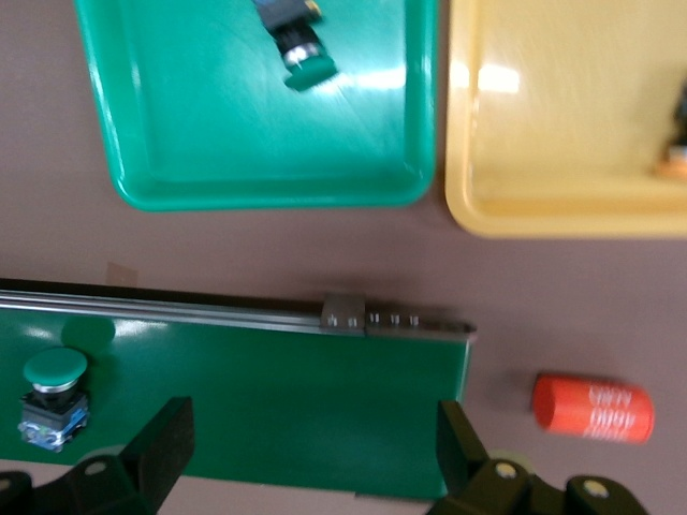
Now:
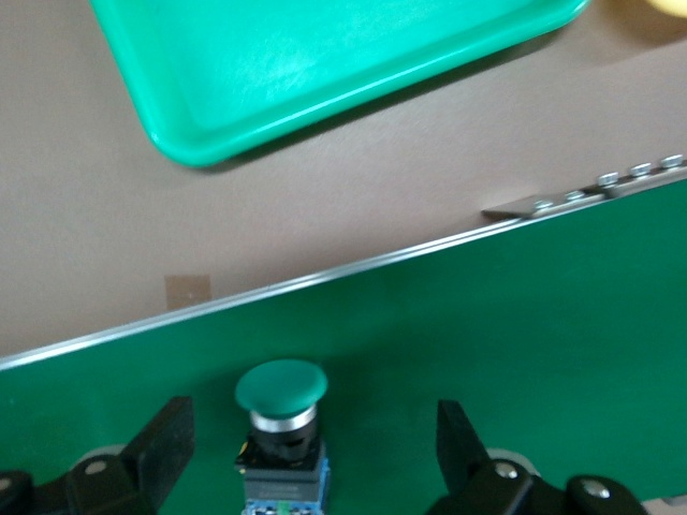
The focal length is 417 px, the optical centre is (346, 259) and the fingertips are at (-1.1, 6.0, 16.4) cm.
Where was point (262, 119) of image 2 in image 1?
[195, 193]
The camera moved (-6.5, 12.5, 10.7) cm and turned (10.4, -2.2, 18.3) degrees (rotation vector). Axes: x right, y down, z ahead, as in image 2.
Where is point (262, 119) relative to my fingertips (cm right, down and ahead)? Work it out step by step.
In image 1: (195, 193)
Lens distortion: small
With the camera's turn undone = (195, 193) rotated by (-10.4, 2.2, -18.3) degrees = (212, 316)
Shift in y = 316 - 119 = 197 px
Pixels from centre = 316 - 259 = 57 px
Depth = (focal length * move down - pixels from centre * move ahead) / shift = (417 * 12.5 - 57 * 10.7) / 197 = (5212.5 - 609.9) / 197 = 4602.6 / 197 = 23.4 cm
Right of the camera = (x - centre x) * depth / focal length = (262 - 346) * 23.4 / 417 = -4.7 cm
Down from the camera = (y - centre y) * depth / focal length = (119 - 259) * 23.4 / 417 = -7.9 cm
From the fingertips = (right, down, depth) - fingertips = (-4.7, -7.9, 23.4) - (-1.1, 6.0, 16.4) = (-3.6, -13.9, 7.0) cm
Between the fingers? no
